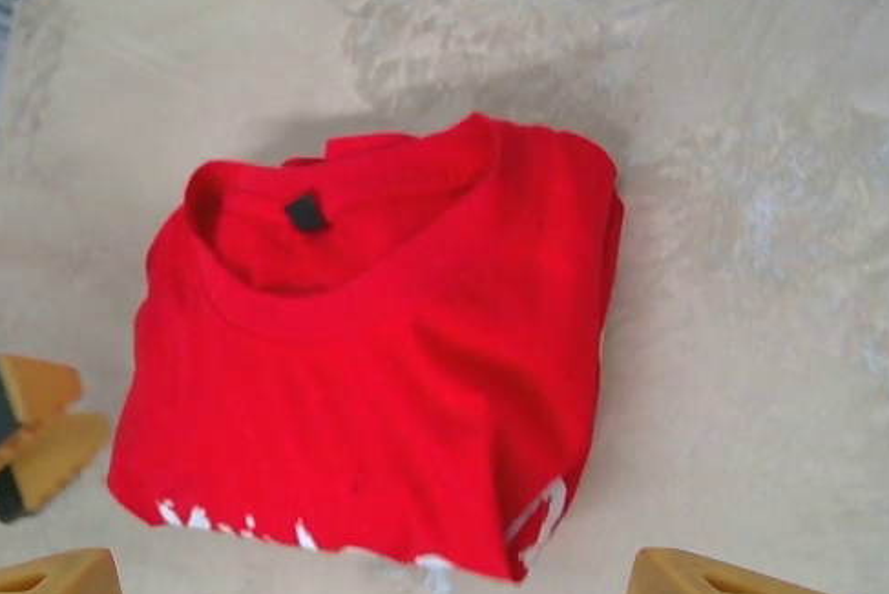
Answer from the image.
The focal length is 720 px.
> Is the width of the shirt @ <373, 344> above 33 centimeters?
No
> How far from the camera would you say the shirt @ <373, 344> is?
267 millimeters
